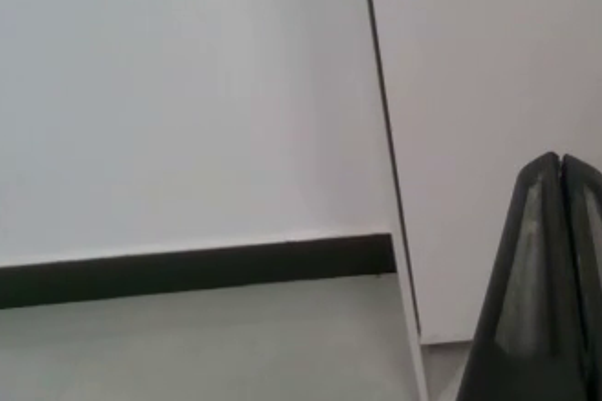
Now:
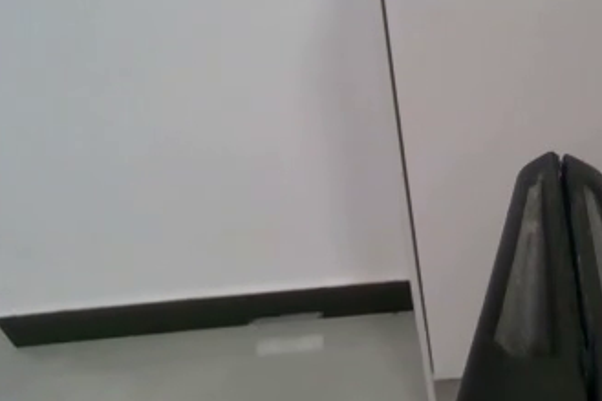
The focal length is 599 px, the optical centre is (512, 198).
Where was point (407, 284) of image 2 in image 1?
[388, 238]
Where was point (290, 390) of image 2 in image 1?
[243, 367]
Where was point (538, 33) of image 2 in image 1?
out of view
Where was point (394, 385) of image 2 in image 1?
[374, 359]
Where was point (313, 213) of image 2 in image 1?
[272, 143]
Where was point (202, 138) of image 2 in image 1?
[123, 36]
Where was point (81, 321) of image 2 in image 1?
out of view
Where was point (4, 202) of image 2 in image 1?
out of view
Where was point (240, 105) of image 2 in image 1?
out of view
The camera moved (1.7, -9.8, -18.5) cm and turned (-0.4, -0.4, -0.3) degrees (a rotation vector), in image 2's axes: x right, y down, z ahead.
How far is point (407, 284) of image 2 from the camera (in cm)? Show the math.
Same point in image 1: (388, 238)
Lens distortion: small
Corrected for the turn = (388, 238) rotated by (0.4, 0.4, 0.3) degrees = (392, 233)
Shift in y = 233 - 284 = -51 px
Pixels from centre = 233 - 198 = 35 px
Depth = (focal length · move down - pixels from centre · move ahead) / shift = (599 · (-9.8) - 35 · (-18.5)) / (-51) = (-5870.2 - (-647.5)) / (-51) = -5222.7 / (-51) = 102.4 cm
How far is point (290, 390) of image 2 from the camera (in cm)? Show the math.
Same point in image 1: (243, 367)
Lens distortion: small
Corrected for the turn = (243, 367) rotated by (0.4, 0.4, 0.3) degrees = (248, 361)
Shift in x = 248 - 290 = -42 px
Pixels from centre = 248 - 512 = -264 px
Depth = (focal length · move right - pixels from centre · move ahead) / shift = (599 · 1.7 - (-264) · (-18.5)) / (-42) = (1018.3 - 4884) / (-42) = -3865.7 / (-42) = 92.0 cm
